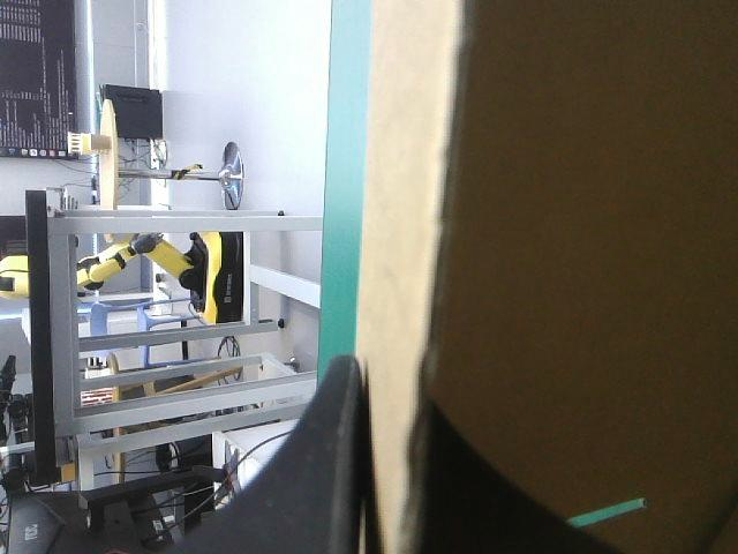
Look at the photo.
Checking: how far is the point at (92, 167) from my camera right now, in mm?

Its depth is about 4439 mm.

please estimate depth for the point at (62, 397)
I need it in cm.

Around 150.9 cm.

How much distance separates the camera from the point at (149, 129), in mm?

Its depth is about 4460 mm.

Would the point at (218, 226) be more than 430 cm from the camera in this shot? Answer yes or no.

No.

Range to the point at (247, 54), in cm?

298.0 cm or so.

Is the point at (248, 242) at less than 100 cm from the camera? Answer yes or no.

No.

